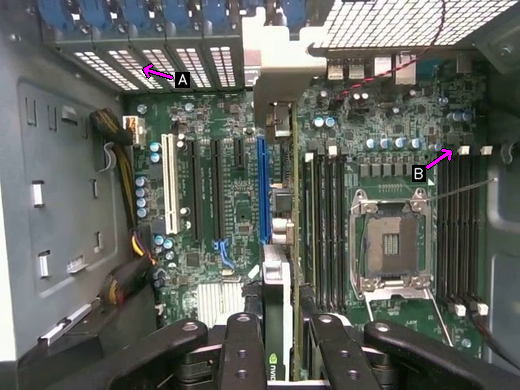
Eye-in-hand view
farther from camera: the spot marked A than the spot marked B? no
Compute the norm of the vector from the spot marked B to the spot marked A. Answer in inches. They're about 10.1 inches apart.
